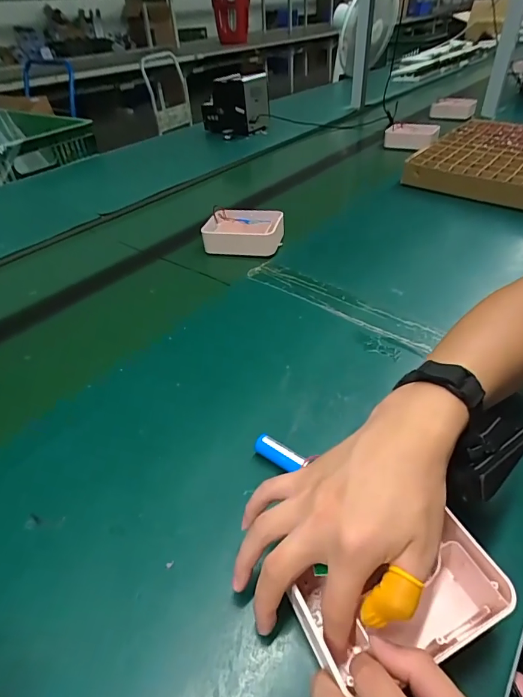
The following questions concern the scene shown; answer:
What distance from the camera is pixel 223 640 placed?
0.925 feet

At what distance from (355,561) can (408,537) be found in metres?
0.034

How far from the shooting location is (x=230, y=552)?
325 millimetres

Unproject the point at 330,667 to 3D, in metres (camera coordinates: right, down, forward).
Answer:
(0.040, 0.183, 0.236)

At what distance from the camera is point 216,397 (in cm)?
43.0

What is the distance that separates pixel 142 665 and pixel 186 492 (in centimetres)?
12.0

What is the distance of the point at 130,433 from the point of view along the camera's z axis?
16.09 inches

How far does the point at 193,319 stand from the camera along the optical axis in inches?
21.39

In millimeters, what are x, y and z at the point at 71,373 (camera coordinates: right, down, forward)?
(-221, 29, 476)

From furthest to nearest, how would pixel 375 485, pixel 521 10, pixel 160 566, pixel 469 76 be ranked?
pixel 469 76, pixel 521 10, pixel 160 566, pixel 375 485

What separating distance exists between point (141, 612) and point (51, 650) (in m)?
0.060

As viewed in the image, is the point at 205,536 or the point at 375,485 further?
the point at 205,536

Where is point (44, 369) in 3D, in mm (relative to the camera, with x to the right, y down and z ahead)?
(-258, 25, 487)

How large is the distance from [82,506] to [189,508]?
0.304ft

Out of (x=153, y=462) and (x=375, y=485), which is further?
(x=153, y=462)

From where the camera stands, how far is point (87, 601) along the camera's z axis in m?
0.300

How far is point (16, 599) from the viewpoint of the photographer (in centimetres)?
29.8

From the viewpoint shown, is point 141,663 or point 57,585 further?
point 57,585

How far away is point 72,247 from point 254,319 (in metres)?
0.520

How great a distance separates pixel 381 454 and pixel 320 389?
0.179m

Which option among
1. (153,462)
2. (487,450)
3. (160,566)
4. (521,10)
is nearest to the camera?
(487,450)

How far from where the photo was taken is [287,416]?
0.416m

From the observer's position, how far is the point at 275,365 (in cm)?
46.9
